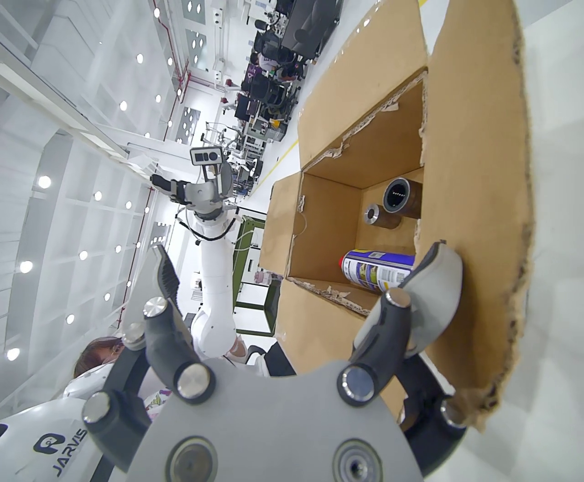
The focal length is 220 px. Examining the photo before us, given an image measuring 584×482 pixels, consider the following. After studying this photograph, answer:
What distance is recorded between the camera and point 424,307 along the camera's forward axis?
0.243 feet

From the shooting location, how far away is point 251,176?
19.565ft

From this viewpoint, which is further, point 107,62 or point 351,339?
point 107,62

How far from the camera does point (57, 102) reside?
11.139 feet

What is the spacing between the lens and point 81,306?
202.34 inches

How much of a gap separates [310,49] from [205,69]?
4.88 m

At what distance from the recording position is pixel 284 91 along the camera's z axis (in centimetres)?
414.8

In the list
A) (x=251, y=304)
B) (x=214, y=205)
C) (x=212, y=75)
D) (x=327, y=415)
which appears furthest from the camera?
(x=212, y=75)

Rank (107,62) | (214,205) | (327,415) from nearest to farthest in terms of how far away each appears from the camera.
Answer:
(327,415) < (214,205) < (107,62)

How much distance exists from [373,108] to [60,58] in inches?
226.81

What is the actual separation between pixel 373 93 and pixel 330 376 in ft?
0.91

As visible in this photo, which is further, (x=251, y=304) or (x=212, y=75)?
(x=212, y=75)

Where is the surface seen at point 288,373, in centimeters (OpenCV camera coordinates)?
(1.2, 54.7, 83.4)

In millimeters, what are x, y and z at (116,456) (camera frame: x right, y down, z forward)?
(-44, 58, 50)

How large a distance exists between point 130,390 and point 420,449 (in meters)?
0.09

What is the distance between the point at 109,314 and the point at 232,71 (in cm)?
792.1

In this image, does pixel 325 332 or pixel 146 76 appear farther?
pixel 146 76

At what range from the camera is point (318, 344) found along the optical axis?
0.27m

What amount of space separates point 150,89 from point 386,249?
807.9 cm

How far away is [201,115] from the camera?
22.258ft

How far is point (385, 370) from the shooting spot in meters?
0.06

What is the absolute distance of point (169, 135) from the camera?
683.5 cm

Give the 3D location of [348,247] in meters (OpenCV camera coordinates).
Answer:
(0.149, 0.034, 0.512)
